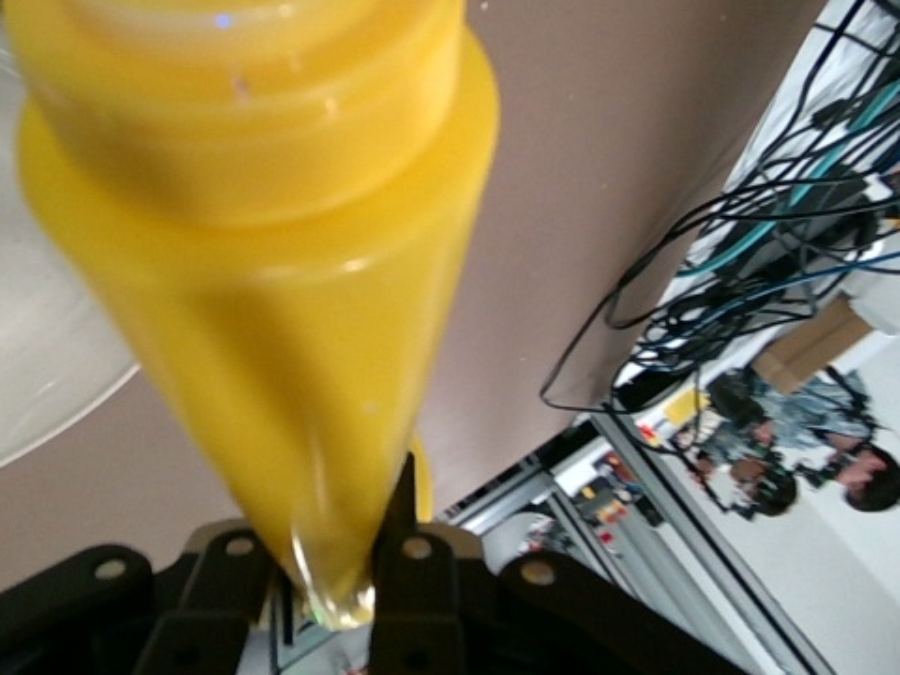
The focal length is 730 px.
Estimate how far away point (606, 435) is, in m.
1.008
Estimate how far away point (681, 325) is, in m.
0.861
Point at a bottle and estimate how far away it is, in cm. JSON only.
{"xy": [257, 132], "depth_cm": 8.0}
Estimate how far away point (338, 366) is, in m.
0.095
